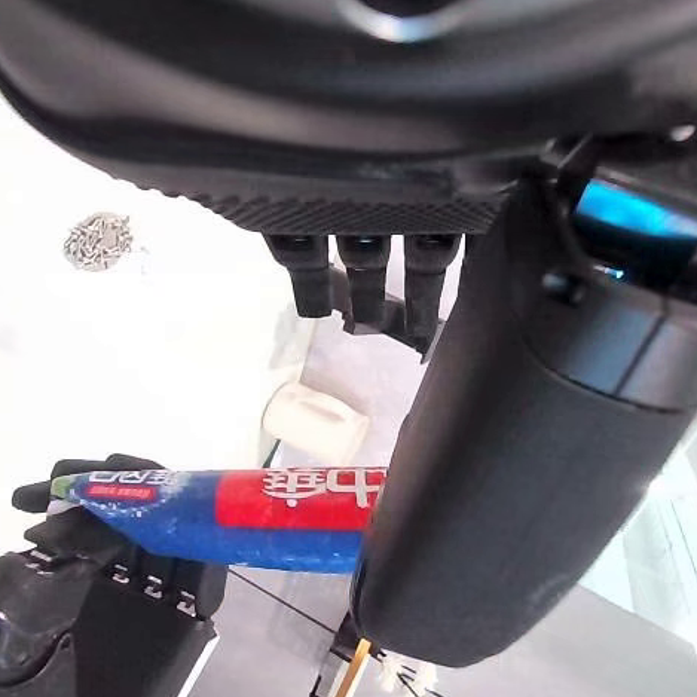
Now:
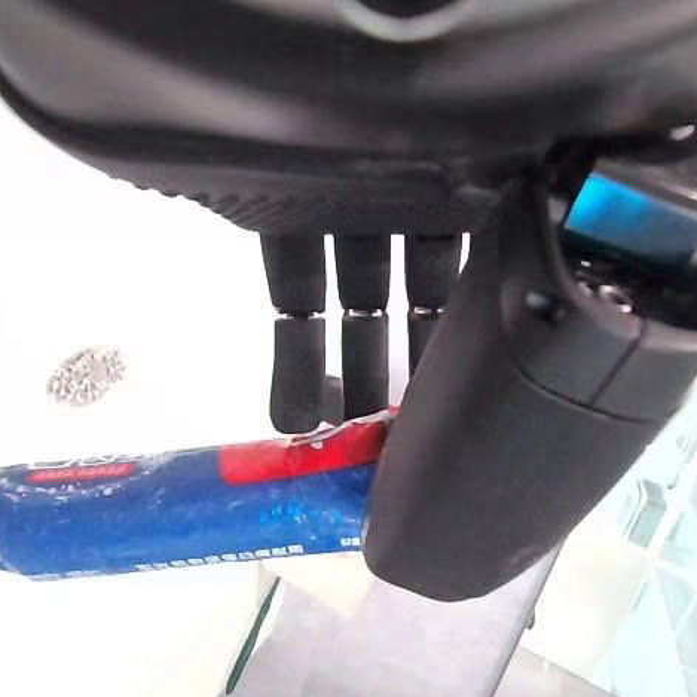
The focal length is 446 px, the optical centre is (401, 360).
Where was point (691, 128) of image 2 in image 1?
on the gripper
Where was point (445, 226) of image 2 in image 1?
on the gripper
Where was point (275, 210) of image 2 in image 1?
on the gripper
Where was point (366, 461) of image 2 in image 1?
on the gripper
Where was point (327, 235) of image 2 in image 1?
on the gripper
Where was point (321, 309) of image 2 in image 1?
moved
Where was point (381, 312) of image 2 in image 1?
hidden
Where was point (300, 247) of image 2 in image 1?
on the gripper
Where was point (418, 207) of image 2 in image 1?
on the gripper
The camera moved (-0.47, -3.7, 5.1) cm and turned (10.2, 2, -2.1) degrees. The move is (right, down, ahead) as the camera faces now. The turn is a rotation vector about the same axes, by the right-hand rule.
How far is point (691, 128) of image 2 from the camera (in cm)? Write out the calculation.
Match in image 1: it moves with the camera, so can't triangulate
Depth ≈ 5.1 cm
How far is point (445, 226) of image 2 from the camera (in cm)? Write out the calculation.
Match in image 1: it moves with the camera, so can't triangulate
Depth ≈ 8.4 cm
